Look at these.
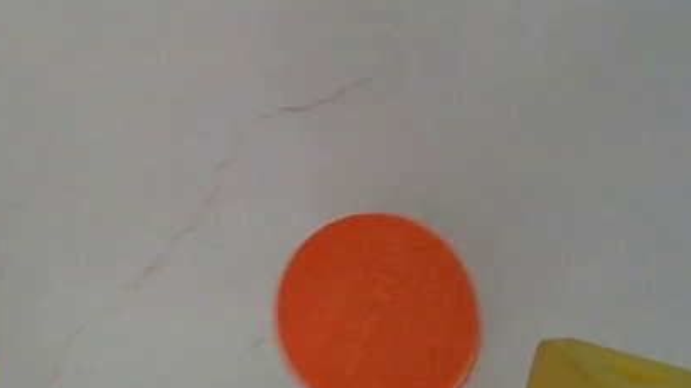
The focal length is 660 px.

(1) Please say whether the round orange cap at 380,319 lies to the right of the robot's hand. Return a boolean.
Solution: True
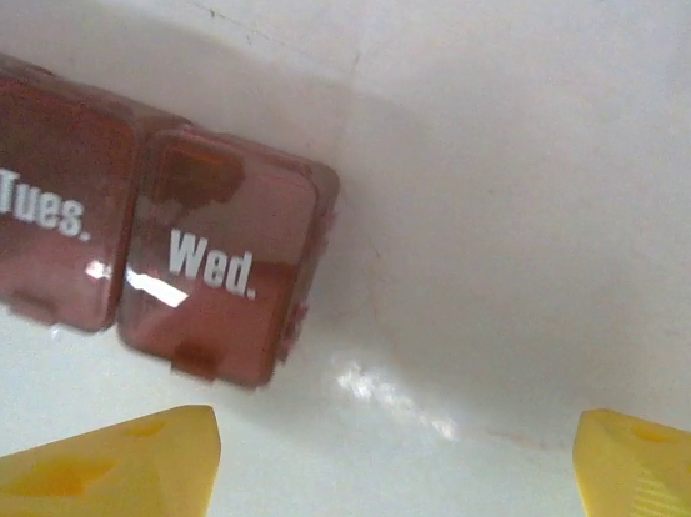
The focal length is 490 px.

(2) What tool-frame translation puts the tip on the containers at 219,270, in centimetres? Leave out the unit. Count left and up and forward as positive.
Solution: 2.8, 3.5, -0.1
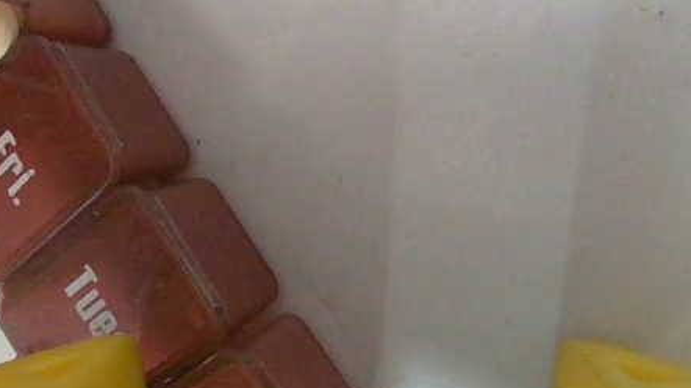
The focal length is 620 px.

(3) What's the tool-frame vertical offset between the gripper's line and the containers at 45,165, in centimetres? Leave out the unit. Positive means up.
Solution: 2.9
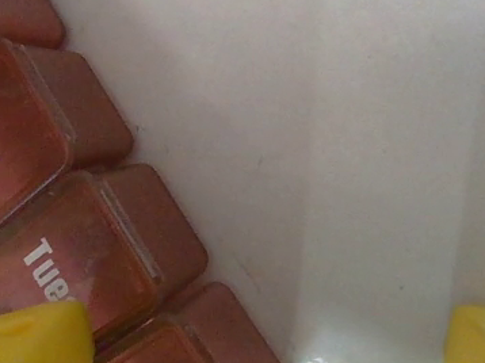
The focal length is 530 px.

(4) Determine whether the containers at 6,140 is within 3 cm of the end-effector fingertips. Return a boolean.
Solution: False
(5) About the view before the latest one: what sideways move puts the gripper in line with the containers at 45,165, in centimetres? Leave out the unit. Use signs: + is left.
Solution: 4.6
